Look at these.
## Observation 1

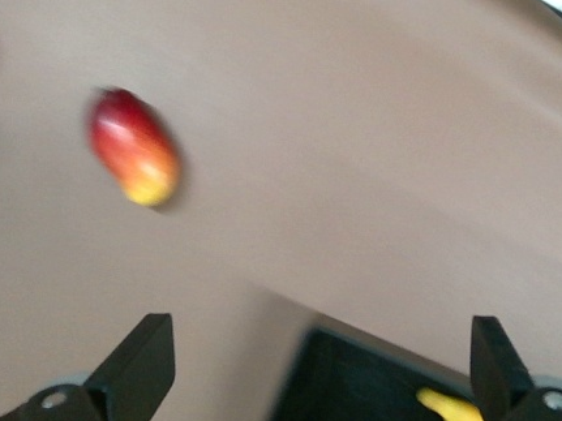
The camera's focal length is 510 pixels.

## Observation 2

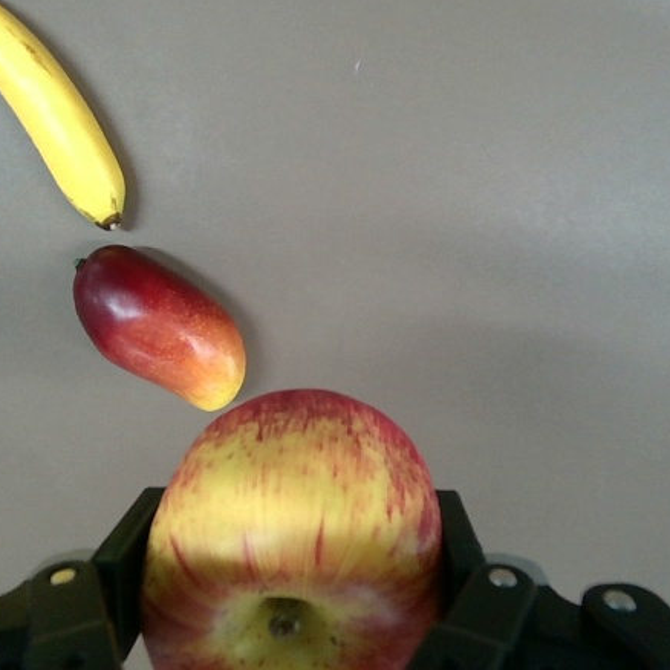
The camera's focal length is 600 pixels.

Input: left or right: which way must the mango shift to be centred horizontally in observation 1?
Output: right
